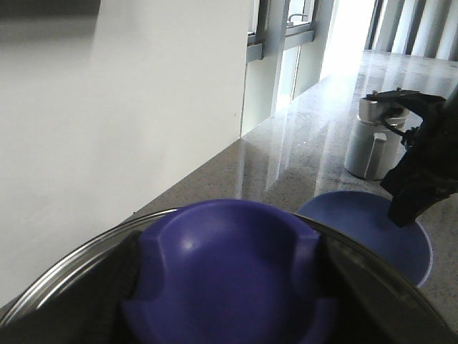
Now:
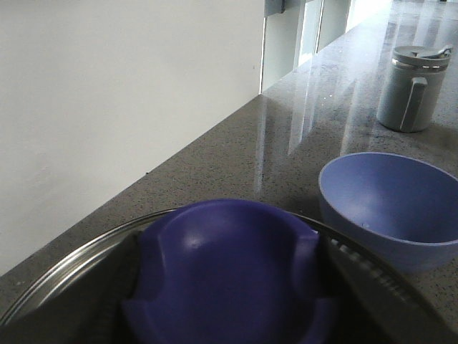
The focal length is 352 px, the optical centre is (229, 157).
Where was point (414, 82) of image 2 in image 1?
[375, 137]
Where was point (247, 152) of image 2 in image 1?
[227, 194]
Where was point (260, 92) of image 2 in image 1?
[240, 137]
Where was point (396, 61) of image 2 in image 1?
[359, 118]
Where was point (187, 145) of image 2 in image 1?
[171, 186]
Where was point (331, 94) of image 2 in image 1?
[305, 141]
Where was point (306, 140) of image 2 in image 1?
[281, 185]
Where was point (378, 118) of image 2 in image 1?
[346, 166]
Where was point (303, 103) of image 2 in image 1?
[279, 149]
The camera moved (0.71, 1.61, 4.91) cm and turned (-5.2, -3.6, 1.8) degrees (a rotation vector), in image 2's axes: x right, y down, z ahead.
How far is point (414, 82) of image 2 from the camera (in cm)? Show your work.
Match in image 1: (375, 137)
Lens distortion: small
Corrected for the turn = (375, 137) rotated by (5.2, 3.6, -1.8) degrees = (402, 98)
Disparity in y = 98 - 82 = 16 px
Pixels from centre = 98 - 157 = -59 px
Depth = (focal length · move down - pixels from centre · move ahead) / disparity = (352 · 1.61 - (-59) · 4.91) / 16 = (566.72 - (-289.69)) / 16 = 856.41 / 16 = 53.5 cm
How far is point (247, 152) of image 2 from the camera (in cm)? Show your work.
Match in image 1: (227, 194)
Lens distortion: small
Corrected for the turn = (227, 194) rotated by (5.2, 3.6, -1.8) degrees = (250, 162)
Disparity in y = 162 - 152 = 10 px
Pixels from centre = 162 - 157 = 5 px
Depth = (focal length · move down - pixels from centre · move ahead) / disparity = (352 · 1.61 - 5 · 4.91) / 10 = (566.72 - 24.55) / 10 = 542.17 / 10 = 54.2 cm
